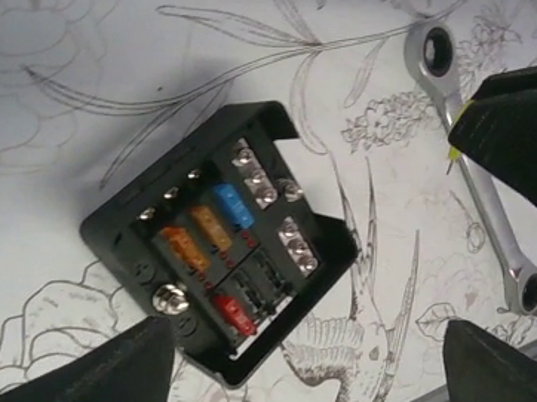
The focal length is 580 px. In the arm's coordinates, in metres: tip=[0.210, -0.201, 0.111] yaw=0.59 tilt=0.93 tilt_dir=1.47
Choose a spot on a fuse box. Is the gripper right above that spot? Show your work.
Fuse box: pixel (215, 239)
Going straight down, the gripper lands at: (138, 269)
Gap right in the image ≈ 0.023 m
Gap up in the image ≈ 0.011 m
Image right, in the arm's axes = (cos(yaw), sin(yaw)) = (cos(0.59), sin(0.59)) = (0.831, 0.556)
Image up, in the arm's axes = (-sin(yaw), cos(yaw)) = (-0.556, 0.831)
Move = gap right × image right + gap up × image up = 0.023 × (0.831, 0.556) + 0.011 × (-0.556, 0.831) = (0.013, 0.022) m
Goal = tip + move = (0.210, -0.201) + (0.013, 0.022) = (0.223, -0.179) m
Length of the move = √(0.013² + 0.022²) = 0.026 m
Lined up (within 0.02 m)? 0.026 ≥ 0.02, so no
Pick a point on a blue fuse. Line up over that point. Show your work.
Blue fuse: pixel (235, 209)
Going straight down, the gripper lands at: (138, 269)
Gap right in the image ≈ 0.032 m
Gap up in the image ≈ 0.022 m
Image right, in the arm's axes = (cos(yaw), sin(yaw)) = (cos(0.59), sin(0.59)) = (0.831, 0.556)
Image up, in the arm's axes = (-sin(yaw), cos(yaw)) = (-0.556, 0.831)
Move = gap right × image right + gap up × image up = 0.032 × (0.831, 0.556) + 0.022 × (-0.556, 0.831) = (0.014, 0.036) m
Goal = tip + move = (0.210, -0.201) + (0.014, 0.036) = (0.224, -0.165) m
Length of the move = √(0.014² + 0.036²) = 0.039 m
Lined up before moving (within 0.02 m)? 0.039 ≥ 0.02, so no
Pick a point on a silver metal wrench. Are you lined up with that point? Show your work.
Silver metal wrench: pixel (429, 49)
Going straight down, the gripper lands at: (138, 269)
Gap right in the image ≈ 0.184 m
Gap up in the image ≈ 0.096 m
Image right, in the arm's axes = (cos(yaw), sin(yaw)) = (cos(0.59), sin(0.59)) = (0.831, 0.556)
Image up, in the arm's axes = (-sin(yaw), cos(yaw)) = (-0.556, 0.831)
Move = gap right × image right + gap up × image up = 0.184 × (0.831, 0.556) + 0.096 × (-0.556, 0.831) = (0.100, 0.182) m
Goal = tip + move = (0.210, -0.201) + (0.100, 0.182) = (0.310, -0.019) m
Length of the move = √(0.100² + 0.182²) = 0.208 m
Lined up (within 0.02 m)? 0.208 ≥ 0.02, so no
